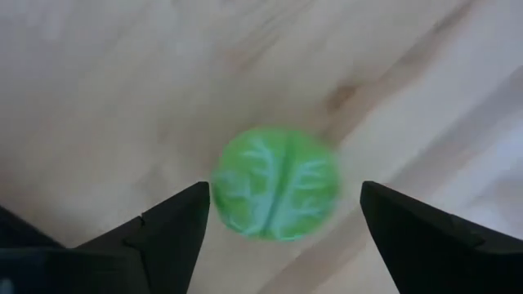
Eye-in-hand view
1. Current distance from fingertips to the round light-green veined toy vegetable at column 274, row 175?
0.015m
